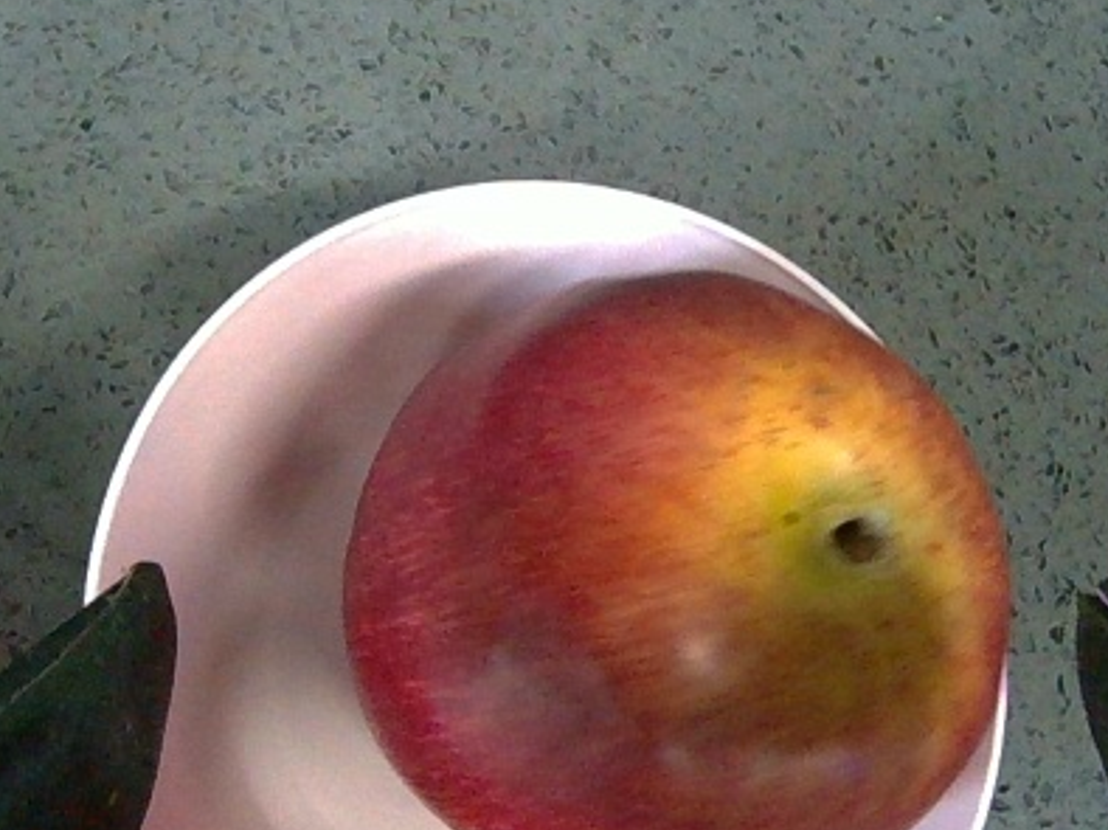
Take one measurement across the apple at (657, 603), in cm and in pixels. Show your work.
Actual size ~ 7.1 cm
Opposite edges: (376, 728), (975, 464)
Size in the image = sqrt((975 - 376)**2 + (728 - 464)**2) = 655 px
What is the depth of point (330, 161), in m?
0.206
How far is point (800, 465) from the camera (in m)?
0.112
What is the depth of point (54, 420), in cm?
17.8
